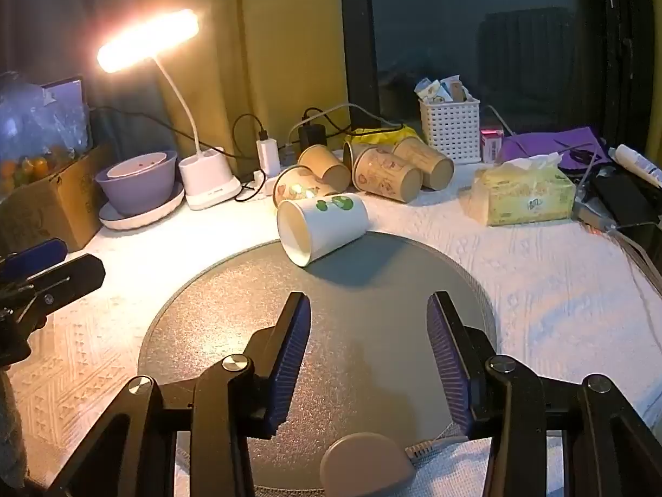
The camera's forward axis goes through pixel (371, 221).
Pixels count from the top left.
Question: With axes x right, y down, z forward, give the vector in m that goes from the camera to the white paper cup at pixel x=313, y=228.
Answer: (-0.051, 0.014, 0.317)

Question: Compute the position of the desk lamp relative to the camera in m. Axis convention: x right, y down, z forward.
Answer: (-0.283, -0.062, 0.549)

